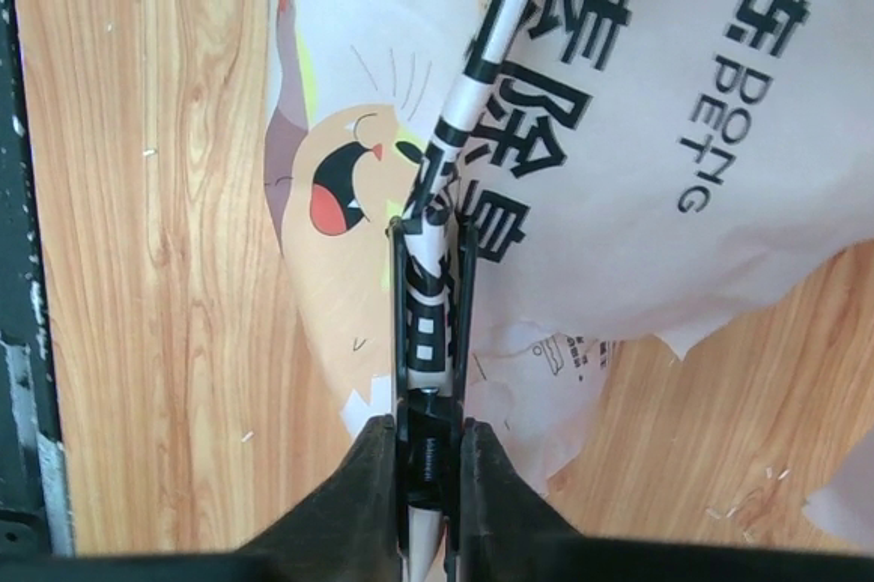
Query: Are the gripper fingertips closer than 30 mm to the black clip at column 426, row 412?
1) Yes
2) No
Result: 1)
